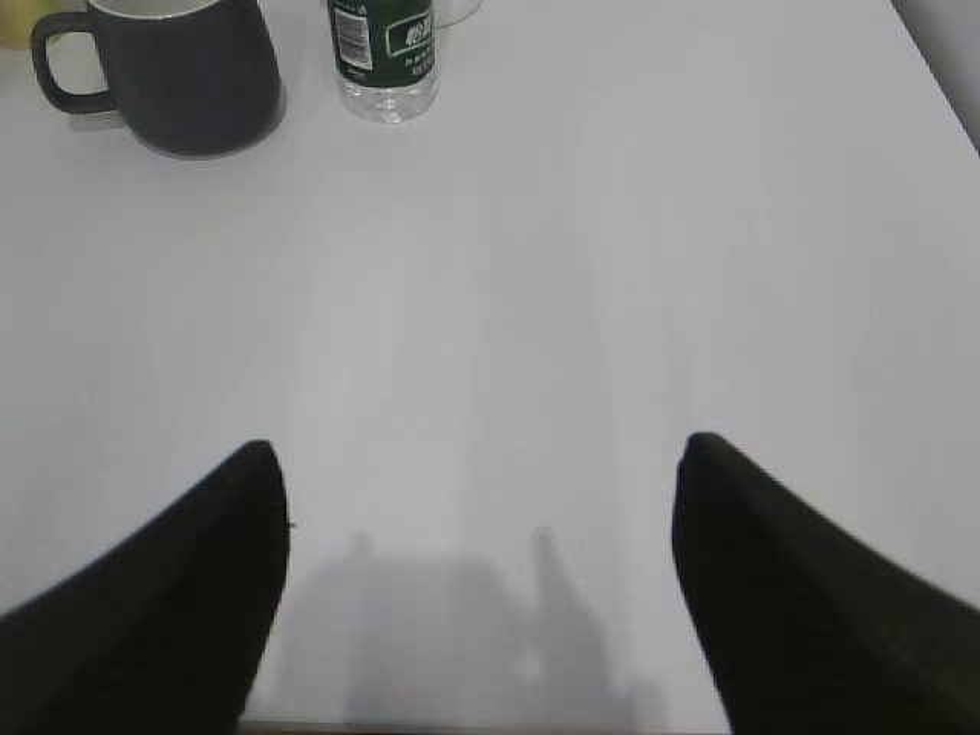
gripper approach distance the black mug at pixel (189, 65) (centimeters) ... 28.3
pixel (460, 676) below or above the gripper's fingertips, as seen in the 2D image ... below
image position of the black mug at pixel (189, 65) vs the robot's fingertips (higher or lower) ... higher
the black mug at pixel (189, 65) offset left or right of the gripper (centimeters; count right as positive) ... -13.4
